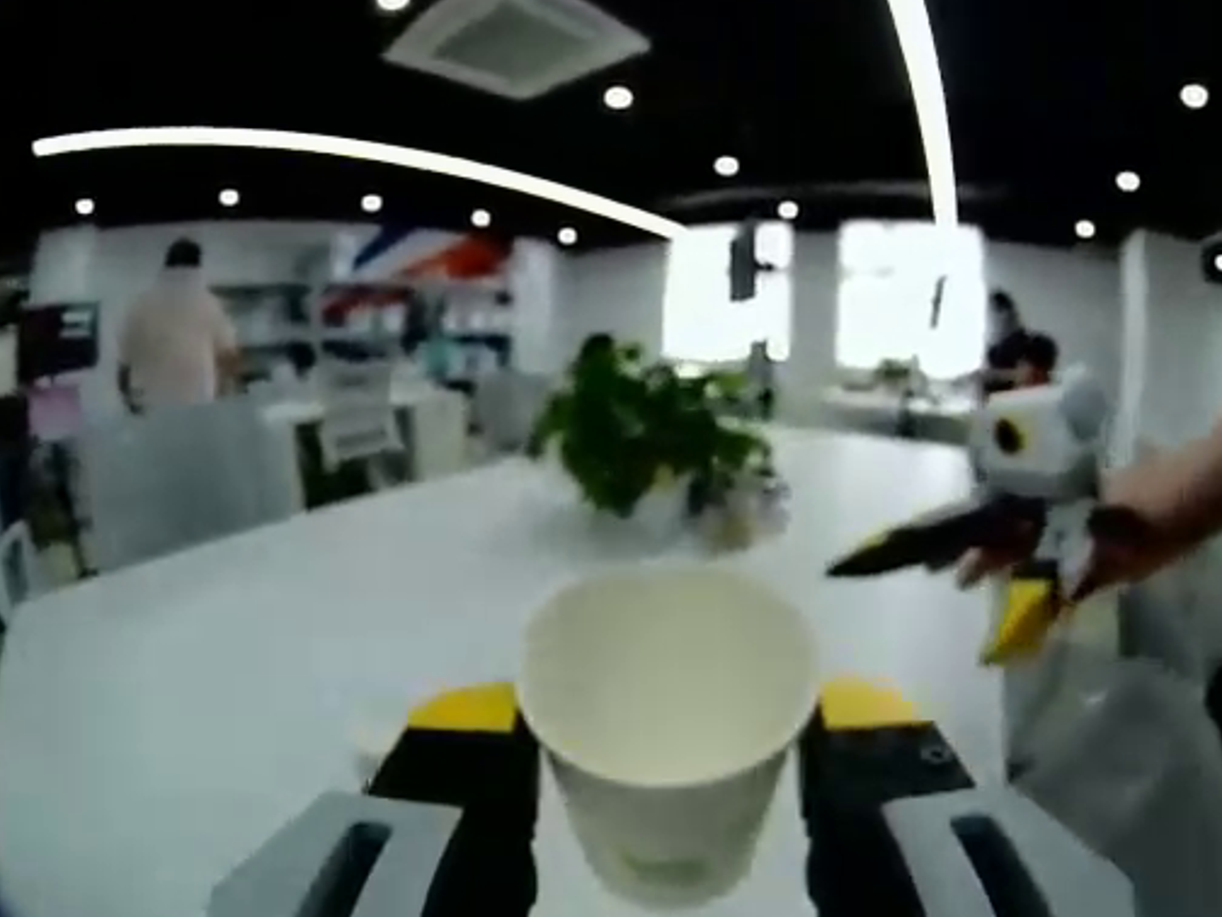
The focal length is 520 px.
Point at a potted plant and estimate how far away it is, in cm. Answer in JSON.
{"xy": [636, 425], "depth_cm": 72.9}
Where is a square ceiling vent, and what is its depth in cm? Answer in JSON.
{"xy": [507, 35], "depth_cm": 155.6}
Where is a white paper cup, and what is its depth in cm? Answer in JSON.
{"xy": [663, 811], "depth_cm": 7.8}
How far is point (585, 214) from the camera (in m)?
6.073
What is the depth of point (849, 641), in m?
0.546
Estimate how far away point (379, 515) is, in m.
0.913
